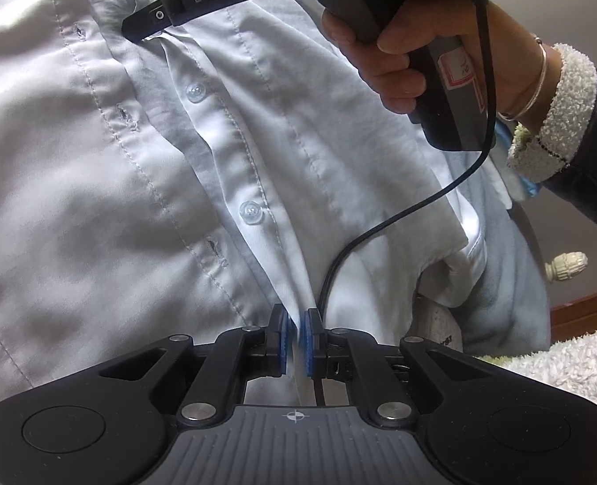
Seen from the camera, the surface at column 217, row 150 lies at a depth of 156 millimetres.
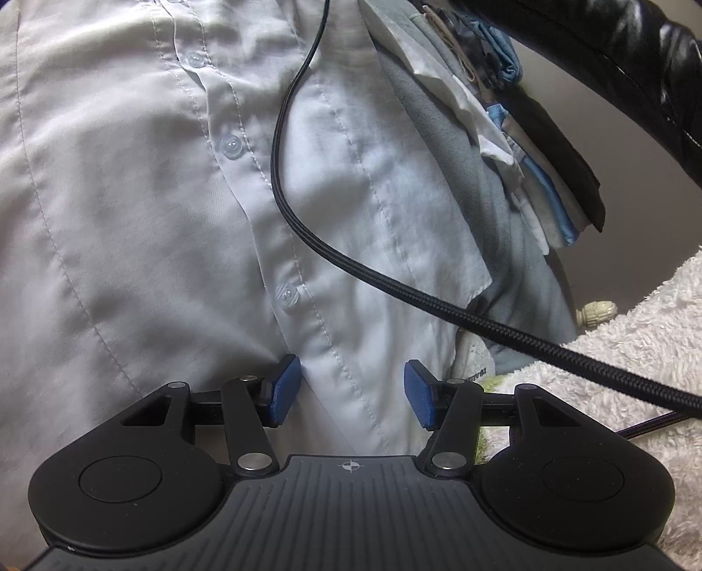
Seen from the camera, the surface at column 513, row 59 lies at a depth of 466 millimetres.
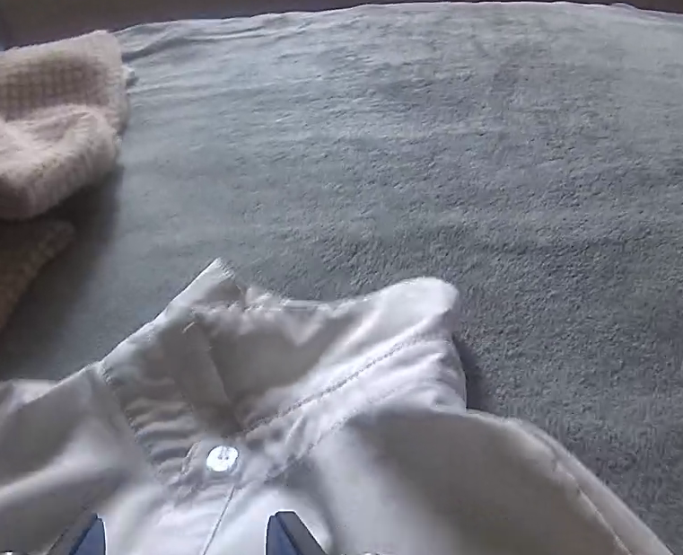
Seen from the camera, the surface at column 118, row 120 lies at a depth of 537 millimetres.
